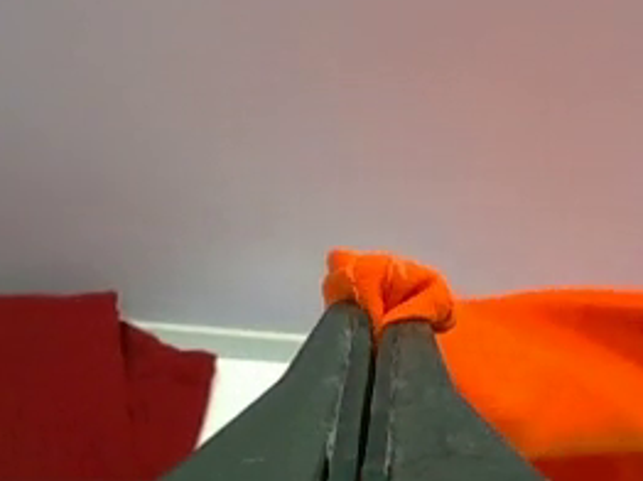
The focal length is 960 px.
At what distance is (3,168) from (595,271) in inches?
18.48

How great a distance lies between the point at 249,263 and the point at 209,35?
204 mm

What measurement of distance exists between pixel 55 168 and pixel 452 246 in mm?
307

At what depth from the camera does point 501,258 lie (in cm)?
78.1

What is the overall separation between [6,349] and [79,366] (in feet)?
0.176

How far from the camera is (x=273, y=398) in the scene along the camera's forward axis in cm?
10.6

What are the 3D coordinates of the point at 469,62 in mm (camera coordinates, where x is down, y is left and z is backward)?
(-124, -104, -657)

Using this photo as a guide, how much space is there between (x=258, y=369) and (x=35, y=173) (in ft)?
0.749

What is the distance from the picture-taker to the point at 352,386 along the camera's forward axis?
0.356 ft

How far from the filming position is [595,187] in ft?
2.410

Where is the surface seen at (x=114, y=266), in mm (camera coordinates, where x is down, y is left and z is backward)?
(20, 159, -770)

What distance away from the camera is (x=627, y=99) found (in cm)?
68.1

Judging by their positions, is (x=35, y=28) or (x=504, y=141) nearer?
(x=35, y=28)

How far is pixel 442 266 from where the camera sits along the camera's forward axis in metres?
0.784

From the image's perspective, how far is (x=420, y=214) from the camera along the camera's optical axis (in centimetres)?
74.7

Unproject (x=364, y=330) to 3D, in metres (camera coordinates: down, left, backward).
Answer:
(0.012, -0.006, -0.132)

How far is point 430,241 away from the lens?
765 mm

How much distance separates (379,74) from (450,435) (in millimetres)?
587

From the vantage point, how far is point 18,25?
631 millimetres
